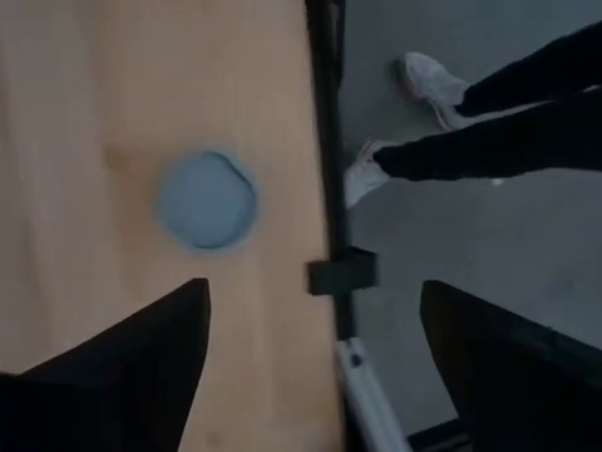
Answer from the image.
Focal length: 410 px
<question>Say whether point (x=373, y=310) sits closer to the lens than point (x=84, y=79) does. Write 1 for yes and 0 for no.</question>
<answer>0</answer>
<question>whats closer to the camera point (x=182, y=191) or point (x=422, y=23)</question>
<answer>point (x=182, y=191)</answer>
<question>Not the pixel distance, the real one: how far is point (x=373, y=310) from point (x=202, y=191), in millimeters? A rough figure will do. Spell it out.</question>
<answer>one thousand one hundred fifty-three millimetres</answer>
